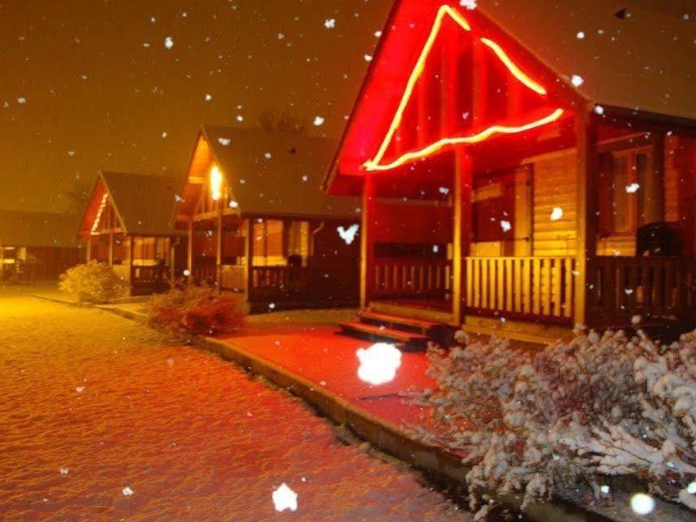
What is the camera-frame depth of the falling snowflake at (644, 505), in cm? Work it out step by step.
Edge pixels: (629, 504), (655, 504)
Actual size across the line of sight ≈ 16.1 cm
Size in pixels = 655 − 629 = 26 px
Focal length ≈ 670 px
Depth = focal length × actual size ÷ size in pixels = 670 × 16.1 ÷ 26 = 414.9 cm
